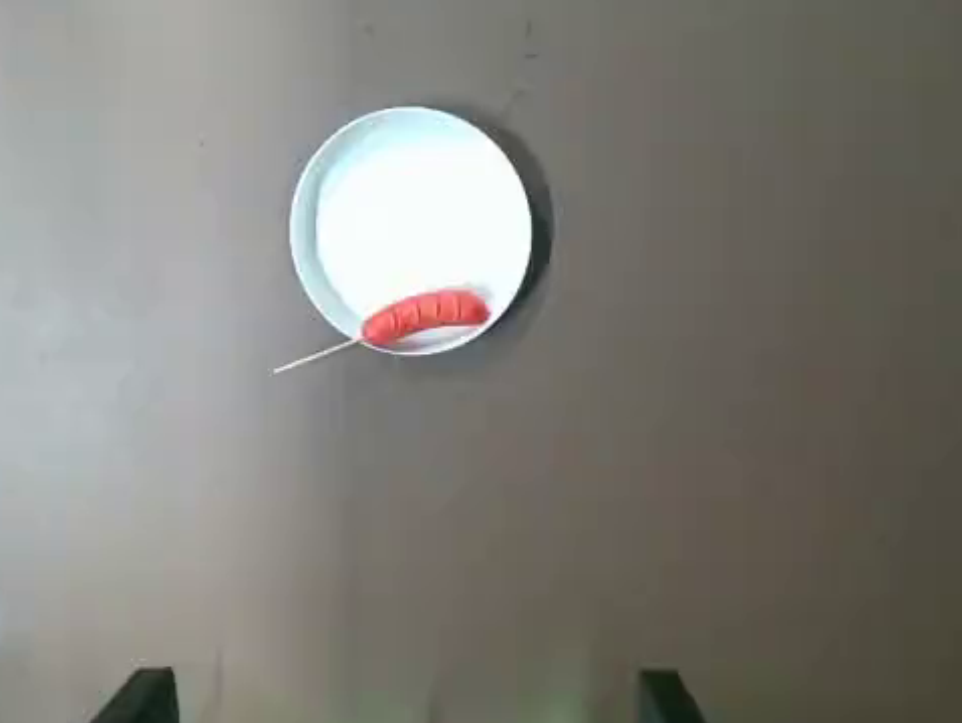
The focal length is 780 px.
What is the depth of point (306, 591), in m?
0.692
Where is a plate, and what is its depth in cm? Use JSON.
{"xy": [409, 204], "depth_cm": 60.2}
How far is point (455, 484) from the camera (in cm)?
65.7
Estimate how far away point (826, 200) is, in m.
0.579
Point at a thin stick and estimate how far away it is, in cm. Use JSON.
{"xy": [343, 345], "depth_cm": 63.5}
